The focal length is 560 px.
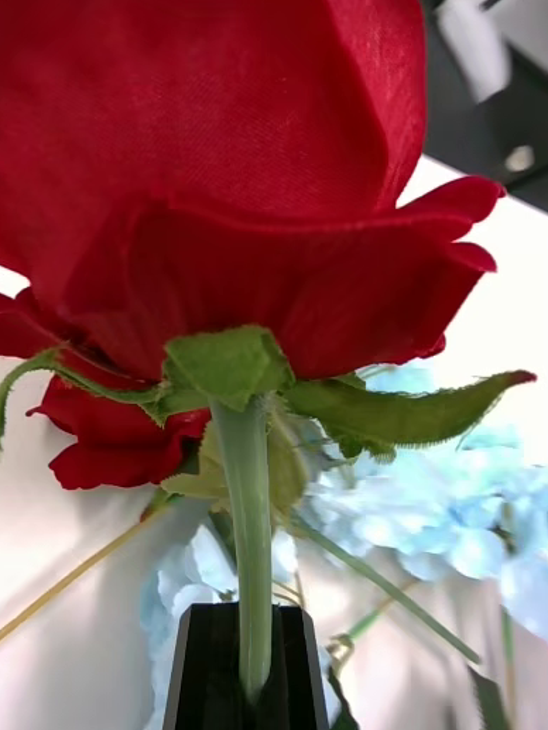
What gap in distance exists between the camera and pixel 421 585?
356mm

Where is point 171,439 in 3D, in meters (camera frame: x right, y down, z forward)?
(-0.040, 0.029, 0.215)

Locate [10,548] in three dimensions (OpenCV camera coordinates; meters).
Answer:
(-0.108, 0.075, 0.223)

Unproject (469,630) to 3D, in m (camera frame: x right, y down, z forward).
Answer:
(0.128, 0.175, 0.374)

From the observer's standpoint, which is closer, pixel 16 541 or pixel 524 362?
pixel 16 541

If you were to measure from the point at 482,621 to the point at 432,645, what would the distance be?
0.173 feet

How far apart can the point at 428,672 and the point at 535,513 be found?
4.86 inches

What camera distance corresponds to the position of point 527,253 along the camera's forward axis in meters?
0.52

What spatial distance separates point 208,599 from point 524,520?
182mm

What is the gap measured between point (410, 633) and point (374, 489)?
14.0cm

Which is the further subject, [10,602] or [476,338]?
[476,338]

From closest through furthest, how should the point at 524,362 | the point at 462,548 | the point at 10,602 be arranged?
1. the point at 10,602
2. the point at 462,548
3. the point at 524,362

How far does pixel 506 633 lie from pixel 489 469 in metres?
0.16

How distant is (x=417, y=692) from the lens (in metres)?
0.34

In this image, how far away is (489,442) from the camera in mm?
319

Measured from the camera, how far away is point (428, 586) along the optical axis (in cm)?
36.0

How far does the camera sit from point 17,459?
231 millimetres

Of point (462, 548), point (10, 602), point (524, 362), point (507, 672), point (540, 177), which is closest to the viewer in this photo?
point (10, 602)

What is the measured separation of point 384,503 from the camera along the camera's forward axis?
262 millimetres

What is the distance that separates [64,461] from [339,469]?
0.395 feet

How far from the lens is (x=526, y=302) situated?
50.2 centimetres

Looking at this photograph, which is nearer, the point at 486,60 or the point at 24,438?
the point at 24,438

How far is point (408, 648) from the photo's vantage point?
0.34m
